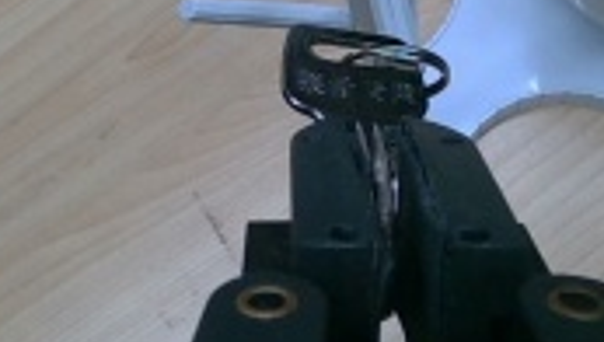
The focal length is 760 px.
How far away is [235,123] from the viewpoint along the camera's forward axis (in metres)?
0.361

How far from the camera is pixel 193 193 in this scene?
357 millimetres

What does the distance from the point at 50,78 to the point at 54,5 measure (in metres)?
0.040

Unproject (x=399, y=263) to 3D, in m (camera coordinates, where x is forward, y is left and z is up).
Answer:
(0.096, -0.012, -0.012)

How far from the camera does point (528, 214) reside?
33.5 centimetres

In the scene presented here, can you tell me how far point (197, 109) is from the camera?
365 mm

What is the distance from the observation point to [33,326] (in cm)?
35.3

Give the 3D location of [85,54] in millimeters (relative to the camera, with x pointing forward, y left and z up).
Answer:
(380, 110, 59)

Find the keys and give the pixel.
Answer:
(361, 82)

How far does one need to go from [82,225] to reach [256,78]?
10.9cm

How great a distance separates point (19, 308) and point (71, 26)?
0.469ft

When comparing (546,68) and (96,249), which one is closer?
(546,68)

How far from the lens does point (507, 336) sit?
78 millimetres

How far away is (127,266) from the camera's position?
0.353 m

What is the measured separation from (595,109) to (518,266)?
28.5 centimetres

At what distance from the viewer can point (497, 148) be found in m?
0.343

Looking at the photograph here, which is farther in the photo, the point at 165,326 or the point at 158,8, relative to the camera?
the point at 158,8

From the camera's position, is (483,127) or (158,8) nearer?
(483,127)
